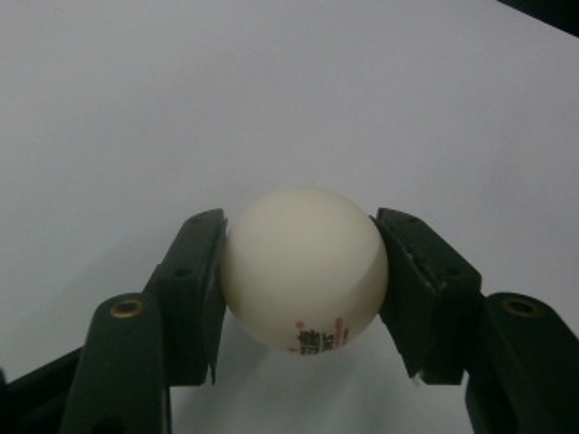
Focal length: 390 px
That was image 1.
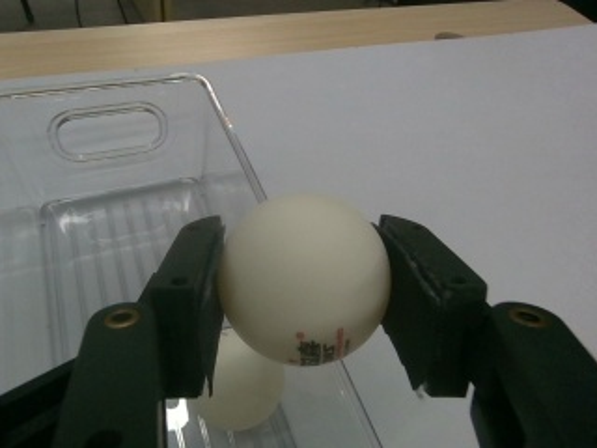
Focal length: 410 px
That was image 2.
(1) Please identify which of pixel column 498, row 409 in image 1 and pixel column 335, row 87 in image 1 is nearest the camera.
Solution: Of pixel column 498, row 409 in image 1 and pixel column 335, row 87 in image 1, nearest the camera position is pixel column 498, row 409 in image 1.
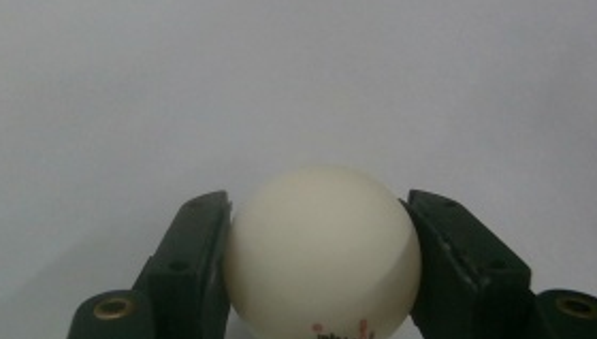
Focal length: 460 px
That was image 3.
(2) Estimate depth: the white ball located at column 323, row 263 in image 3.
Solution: The distance between the camera and the white ball located at column 323, row 263 in image 3 comes out to 6.6 cm.
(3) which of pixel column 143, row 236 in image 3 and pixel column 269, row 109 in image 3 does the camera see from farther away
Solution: When pixel column 143, row 236 in image 3 and pixel column 269, row 109 in image 3 are compared by camera distance, the farther is pixel column 269, row 109 in image 3.
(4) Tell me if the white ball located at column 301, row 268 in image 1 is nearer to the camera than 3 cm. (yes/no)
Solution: No.
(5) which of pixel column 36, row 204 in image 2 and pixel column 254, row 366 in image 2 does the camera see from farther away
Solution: Comparing pixel column 254, row 366 in image 2 and pixel column 36, row 204 in image 2, the more distant object is pixel column 36, row 204 in image 2.
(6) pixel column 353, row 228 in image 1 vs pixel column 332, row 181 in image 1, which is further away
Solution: Ranking pixel column 353, row 228 in image 1 and pixel column 332, row 181 in image 1 by depth, the farther comes out as pixel column 332, row 181 in image 1.
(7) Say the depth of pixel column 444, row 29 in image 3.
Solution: Pixel column 444, row 29 in image 3 lies at roughly 23.5 cm from the camera.
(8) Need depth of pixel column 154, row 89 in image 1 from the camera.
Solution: Relative to the camera, pixel column 154, row 89 in image 1 sits at a depth of 17.3 cm.
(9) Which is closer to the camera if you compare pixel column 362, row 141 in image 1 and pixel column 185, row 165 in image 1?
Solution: When pixel column 362, row 141 in image 1 and pixel column 185, row 165 in image 1 are compared by distance to the camera, the closer is pixel column 185, row 165 in image 1.
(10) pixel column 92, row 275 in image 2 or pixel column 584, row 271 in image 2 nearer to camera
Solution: Of pixel column 92, row 275 in image 2 and pixel column 584, row 271 in image 2, nearest the camera position is pixel column 92, row 275 in image 2.
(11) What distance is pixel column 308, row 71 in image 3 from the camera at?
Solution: Pixel column 308, row 71 in image 3 has a depth from the camera of 19.3 cm.
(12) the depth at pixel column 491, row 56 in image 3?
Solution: Pixel column 491, row 56 in image 3 is at a depth of 23.0 cm.
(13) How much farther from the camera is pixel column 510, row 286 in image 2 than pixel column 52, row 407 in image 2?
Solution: The depth gap between pixel column 52, row 407 in image 2 and the farther pixel column 510, row 286 in image 2 is 19.3 cm.
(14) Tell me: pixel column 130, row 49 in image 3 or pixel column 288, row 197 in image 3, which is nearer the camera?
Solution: Of pixel column 130, row 49 in image 3 and pixel column 288, row 197 in image 3, the one in front from the camera's view is pixel column 288, row 197 in image 3.
